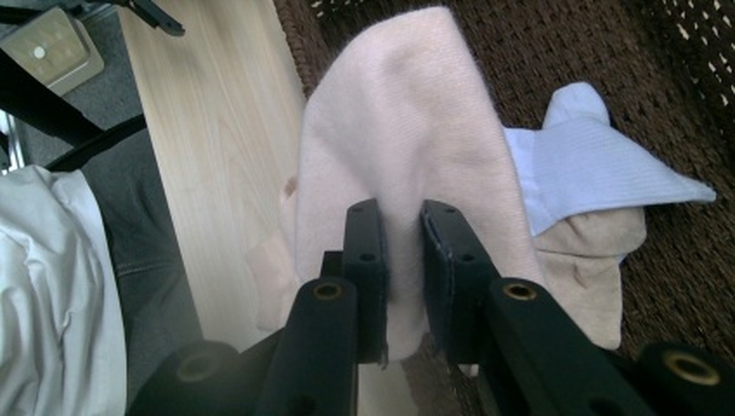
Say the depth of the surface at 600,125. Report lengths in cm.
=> About 25.3 centimeters.
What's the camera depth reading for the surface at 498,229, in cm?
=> Roughly 11.2 centimeters.
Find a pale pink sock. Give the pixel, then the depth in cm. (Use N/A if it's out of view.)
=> 399,137, 10.2 centimeters
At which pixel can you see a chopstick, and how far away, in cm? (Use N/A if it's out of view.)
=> N/A
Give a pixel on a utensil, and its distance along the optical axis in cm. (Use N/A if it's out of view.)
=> N/A
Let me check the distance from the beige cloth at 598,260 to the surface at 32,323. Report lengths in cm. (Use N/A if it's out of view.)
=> The distance is about 45.5 centimeters.
